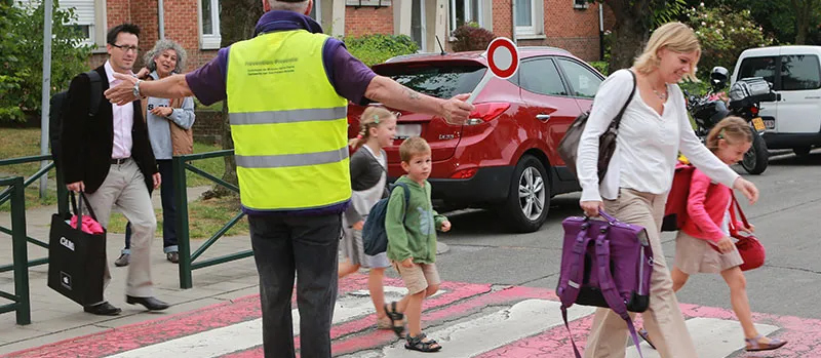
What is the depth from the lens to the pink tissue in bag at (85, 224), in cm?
751.6
